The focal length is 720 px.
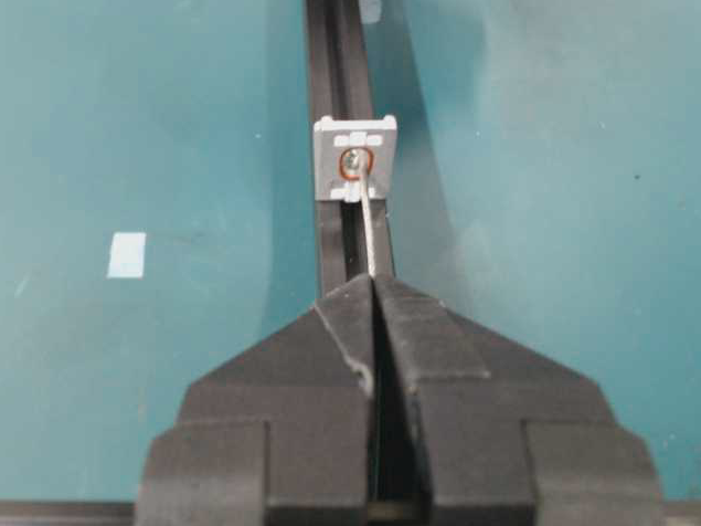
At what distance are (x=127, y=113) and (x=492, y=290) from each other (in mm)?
147

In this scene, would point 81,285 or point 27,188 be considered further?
point 27,188

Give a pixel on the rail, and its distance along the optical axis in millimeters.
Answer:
[335, 65], 238 millimeters

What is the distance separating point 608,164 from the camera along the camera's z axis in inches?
10.54

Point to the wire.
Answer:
(369,223)

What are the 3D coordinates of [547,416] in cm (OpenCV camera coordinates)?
(2.1, 1.6, 7.7)

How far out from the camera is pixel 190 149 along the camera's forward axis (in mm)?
256

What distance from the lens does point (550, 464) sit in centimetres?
7.1

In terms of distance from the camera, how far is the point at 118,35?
291 millimetres

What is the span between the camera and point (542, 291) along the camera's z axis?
23.2 centimetres

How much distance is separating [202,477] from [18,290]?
173mm

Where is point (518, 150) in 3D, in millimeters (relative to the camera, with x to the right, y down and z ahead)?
(63, -42, 269)

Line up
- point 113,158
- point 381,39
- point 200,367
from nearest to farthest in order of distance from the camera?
point 200,367, point 113,158, point 381,39

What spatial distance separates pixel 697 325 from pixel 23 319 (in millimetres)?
207

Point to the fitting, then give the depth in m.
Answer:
[356,159], 0.188 m

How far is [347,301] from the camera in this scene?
126mm

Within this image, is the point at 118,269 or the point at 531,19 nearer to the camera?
the point at 118,269

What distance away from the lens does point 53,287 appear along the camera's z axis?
21.9 centimetres

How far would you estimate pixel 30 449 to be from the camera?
0.620 ft

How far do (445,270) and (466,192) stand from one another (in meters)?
0.036
